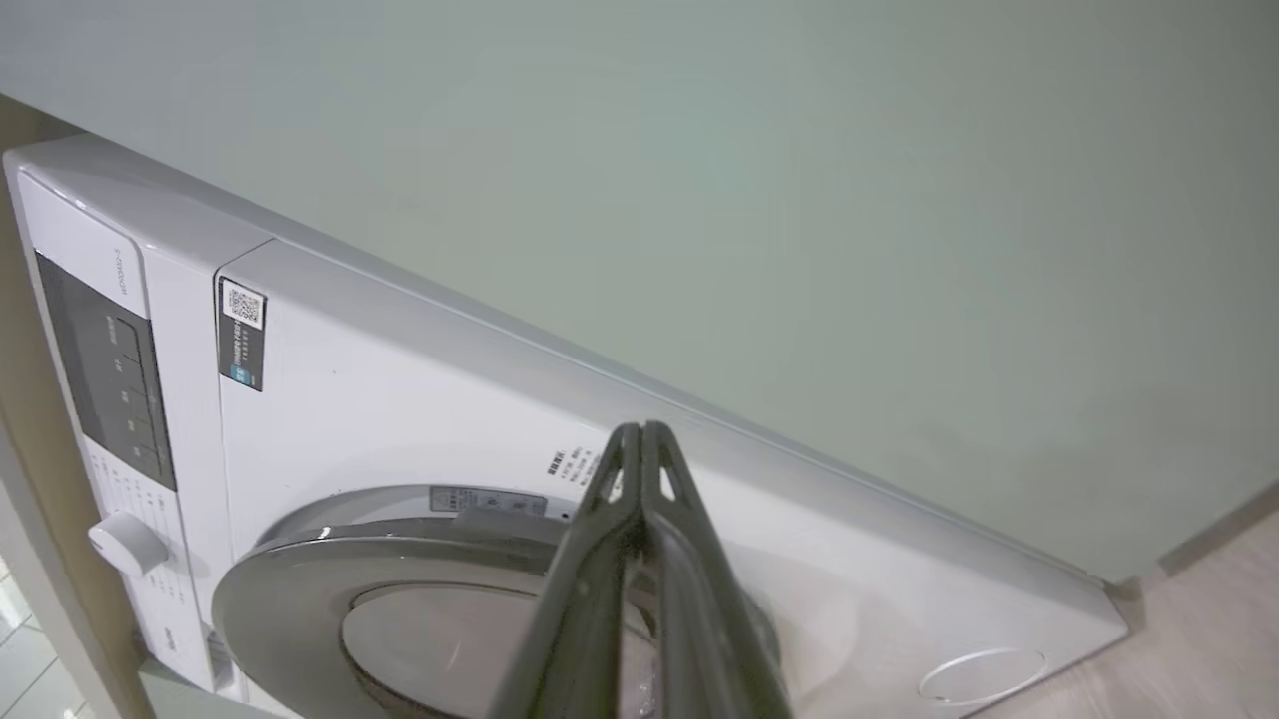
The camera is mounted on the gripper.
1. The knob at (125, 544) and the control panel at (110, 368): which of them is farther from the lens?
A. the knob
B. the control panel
A.
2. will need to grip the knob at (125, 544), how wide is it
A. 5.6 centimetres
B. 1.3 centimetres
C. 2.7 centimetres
A.
